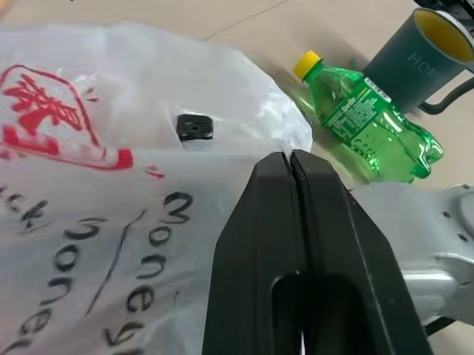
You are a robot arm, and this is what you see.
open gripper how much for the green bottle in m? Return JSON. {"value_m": 0.054}
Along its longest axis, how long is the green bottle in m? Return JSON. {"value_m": 0.149}
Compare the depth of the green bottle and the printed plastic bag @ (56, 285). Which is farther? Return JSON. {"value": "green bottle"}
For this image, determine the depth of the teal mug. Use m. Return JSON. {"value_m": 0.331}
